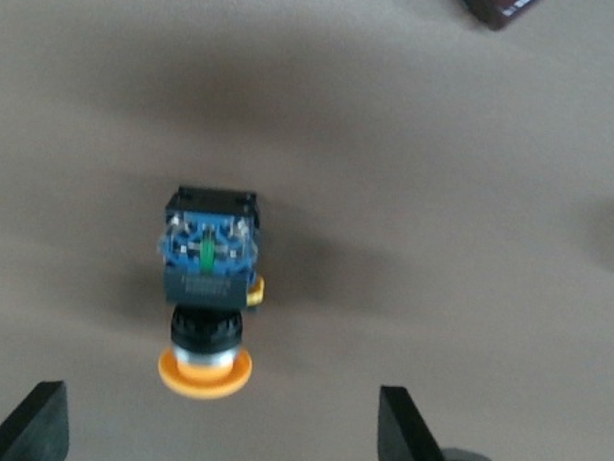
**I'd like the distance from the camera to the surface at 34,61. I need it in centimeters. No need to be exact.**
around 19 centimeters

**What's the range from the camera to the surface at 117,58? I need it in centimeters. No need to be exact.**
around 19 centimeters

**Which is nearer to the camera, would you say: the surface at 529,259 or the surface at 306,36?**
the surface at 306,36

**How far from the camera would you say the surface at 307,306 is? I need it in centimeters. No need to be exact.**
around 24 centimeters

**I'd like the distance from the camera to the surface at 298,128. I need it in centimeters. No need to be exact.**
around 20 centimeters

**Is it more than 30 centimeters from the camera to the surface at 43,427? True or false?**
false

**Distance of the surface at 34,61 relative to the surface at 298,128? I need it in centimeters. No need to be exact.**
around 10 centimeters

